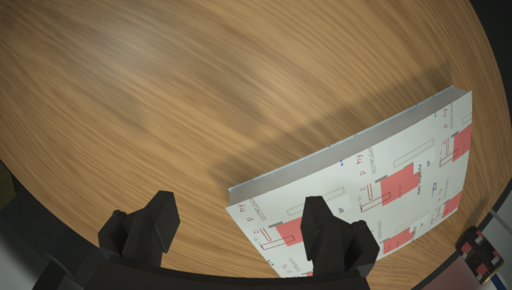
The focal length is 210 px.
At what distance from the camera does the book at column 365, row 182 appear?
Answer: 13.7cm.
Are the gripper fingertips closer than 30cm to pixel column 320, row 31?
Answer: Yes.
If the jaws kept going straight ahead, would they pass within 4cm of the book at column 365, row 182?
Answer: No.
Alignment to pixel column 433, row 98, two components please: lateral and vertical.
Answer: Right by 16.6cm; up by 6.7cm.
